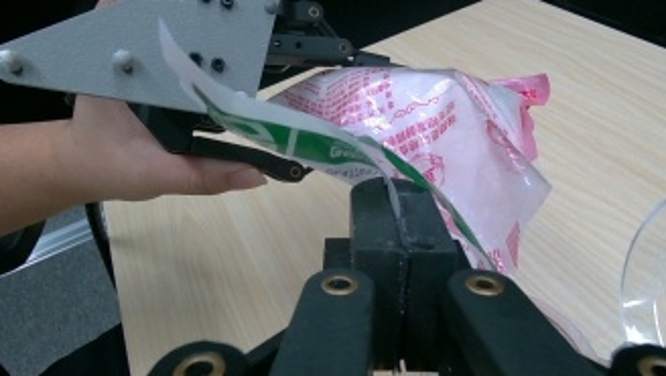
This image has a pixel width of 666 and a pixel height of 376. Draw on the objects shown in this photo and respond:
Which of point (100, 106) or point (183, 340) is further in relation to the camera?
point (183, 340)

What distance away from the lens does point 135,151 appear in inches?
8.27

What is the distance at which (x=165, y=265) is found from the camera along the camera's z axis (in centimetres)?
37.2

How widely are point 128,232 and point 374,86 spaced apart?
1.040 feet

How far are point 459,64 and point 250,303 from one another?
0.360m

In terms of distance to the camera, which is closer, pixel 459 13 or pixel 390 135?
pixel 390 135

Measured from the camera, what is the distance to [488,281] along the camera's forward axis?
0.239 ft

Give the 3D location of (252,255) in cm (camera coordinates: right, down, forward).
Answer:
(-6.5, 5.5, 36.4)

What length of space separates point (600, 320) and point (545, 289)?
37 mm

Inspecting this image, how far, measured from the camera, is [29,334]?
1.143 m

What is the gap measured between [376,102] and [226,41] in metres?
0.062

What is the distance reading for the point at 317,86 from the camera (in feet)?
0.640

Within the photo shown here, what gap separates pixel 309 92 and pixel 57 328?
1.236 meters

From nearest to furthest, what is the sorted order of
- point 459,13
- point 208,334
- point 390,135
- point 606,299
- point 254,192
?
1. point 390,135
2. point 606,299
3. point 208,334
4. point 254,192
5. point 459,13

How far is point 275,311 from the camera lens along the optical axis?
1.060ft

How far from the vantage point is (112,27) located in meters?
0.126

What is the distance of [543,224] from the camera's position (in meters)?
0.335

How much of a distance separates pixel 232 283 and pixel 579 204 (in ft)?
0.921

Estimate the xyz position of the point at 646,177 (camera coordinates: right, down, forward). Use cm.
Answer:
(25.6, -0.8, 34.8)

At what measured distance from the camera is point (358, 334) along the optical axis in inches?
2.39

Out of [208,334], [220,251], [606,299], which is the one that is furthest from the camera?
[220,251]

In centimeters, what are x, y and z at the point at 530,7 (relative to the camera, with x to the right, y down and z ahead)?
(26.6, -24.3, 57.9)

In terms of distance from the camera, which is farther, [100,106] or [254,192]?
[254,192]
